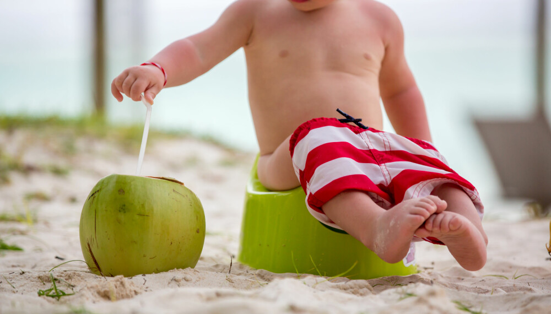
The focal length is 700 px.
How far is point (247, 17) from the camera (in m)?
1.160
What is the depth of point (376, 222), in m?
0.865
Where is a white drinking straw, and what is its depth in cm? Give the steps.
Position in the image: (144, 135)
Edges: (138, 175), (145, 97)
Size in the image = √((145 - 138)² + (175 - 97)²) = 78 px
True size ≈ 10.8 cm
Distance = focal length × true size / size in the image = 700 × 10.8 / 78 = 96.9 cm
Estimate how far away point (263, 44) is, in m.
1.151
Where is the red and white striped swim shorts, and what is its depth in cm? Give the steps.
Position in the image: (367, 166)
Edges: (291, 154), (475, 189)
Size in the image = √((475 - 291)² + (189 - 154)²) = 187 px
True size ≈ 25.3 cm
Distance = focal length × true size / size in the image = 700 × 25.3 / 187 = 94.7 cm
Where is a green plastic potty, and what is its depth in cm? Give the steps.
Position in the image: (303, 239)
Edges: (244, 214), (416, 272)
Size in the image = √((416 - 244)² + (272 - 214)²) = 182 px
True size ≈ 27.3 cm
Distance = focal length × true size / size in the image = 700 × 27.3 / 182 = 105.0 cm
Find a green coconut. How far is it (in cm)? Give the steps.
Position in the image: (140, 226)
Edges: (80, 228), (204, 223)
Size in the image = √((204 - 80)² + (228 - 223)²) = 124 px
True size ≈ 16.5 cm
Distance = focal length × true size / size in the image = 700 × 16.5 / 124 = 93.1 cm
